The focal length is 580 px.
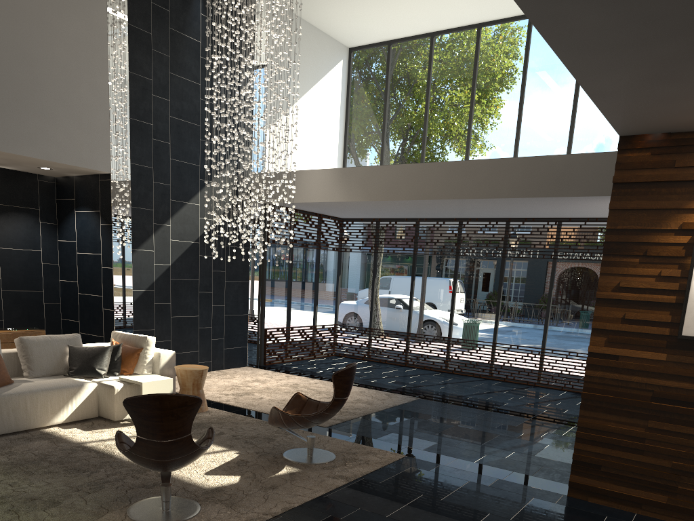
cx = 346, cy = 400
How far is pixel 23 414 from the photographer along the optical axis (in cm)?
561

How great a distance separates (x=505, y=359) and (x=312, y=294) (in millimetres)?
3939

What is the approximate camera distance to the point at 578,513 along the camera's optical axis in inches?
178

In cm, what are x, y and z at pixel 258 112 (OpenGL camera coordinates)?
(-121, 394, -798)

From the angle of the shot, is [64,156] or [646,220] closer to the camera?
[646,220]

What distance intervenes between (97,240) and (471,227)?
20.1ft

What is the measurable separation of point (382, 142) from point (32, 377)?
786cm

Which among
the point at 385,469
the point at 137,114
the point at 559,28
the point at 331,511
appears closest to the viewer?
the point at 559,28

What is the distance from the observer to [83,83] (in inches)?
280

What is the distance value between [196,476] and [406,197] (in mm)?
5555

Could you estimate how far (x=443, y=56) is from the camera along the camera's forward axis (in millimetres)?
10238

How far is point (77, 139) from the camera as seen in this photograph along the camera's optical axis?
716 cm

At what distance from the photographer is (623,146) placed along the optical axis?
427 centimetres

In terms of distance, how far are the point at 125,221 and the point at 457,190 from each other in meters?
4.54

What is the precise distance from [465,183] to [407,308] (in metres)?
3.57

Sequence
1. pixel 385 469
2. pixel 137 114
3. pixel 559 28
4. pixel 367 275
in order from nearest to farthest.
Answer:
pixel 559 28 → pixel 385 469 → pixel 137 114 → pixel 367 275

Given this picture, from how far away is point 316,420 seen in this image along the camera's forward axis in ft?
17.1

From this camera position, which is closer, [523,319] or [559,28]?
[559,28]

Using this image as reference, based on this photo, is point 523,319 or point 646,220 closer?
point 646,220

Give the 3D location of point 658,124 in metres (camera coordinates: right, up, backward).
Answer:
(2.09, 1.86, -3.93)

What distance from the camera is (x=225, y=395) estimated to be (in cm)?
790

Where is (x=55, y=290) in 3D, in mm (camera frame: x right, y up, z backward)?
(-4273, 1624, -8559)

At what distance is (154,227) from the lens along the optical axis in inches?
326
